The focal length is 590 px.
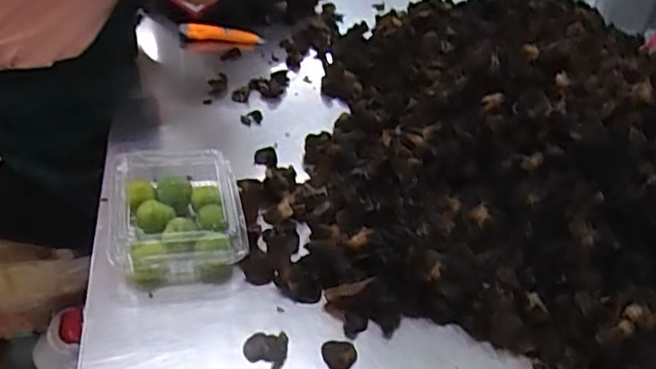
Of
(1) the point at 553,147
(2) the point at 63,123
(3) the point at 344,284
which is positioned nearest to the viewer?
(3) the point at 344,284

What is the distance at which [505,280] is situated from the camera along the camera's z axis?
581mm

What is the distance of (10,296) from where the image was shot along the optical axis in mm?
981

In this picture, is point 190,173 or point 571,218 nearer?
point 571,218

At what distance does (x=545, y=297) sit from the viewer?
1.921 feet

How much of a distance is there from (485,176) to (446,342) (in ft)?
0.631

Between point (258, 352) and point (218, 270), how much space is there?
9.9 centimetres

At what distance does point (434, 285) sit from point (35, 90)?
0.581 meters

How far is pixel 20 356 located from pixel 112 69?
0.864 metres

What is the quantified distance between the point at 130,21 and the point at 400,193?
1.548 feet

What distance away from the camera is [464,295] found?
58.1 centimetres

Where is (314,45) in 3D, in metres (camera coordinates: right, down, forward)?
(-0.026, -0.259, 1.110)

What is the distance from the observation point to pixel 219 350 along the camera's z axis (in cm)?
52.3

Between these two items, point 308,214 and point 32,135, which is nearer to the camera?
point 308,214

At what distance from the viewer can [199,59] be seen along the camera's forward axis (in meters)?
1.126

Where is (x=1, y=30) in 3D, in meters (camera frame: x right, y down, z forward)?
(-0.407, -0.191, 0.739)

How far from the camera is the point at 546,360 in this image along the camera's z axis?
0.557 meters

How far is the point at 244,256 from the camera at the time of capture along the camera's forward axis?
0.582 m

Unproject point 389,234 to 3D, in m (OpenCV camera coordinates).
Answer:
(0.063, 0.051, 0.610)

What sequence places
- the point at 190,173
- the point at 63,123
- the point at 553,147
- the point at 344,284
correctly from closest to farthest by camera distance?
the point at 344,284 → the point at 553,147 → the point at 190,173 → the point at 63,123

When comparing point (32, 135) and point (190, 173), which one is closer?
point (190, 173)

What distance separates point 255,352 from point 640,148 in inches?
16.93

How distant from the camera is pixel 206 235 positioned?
57.4 centimetres
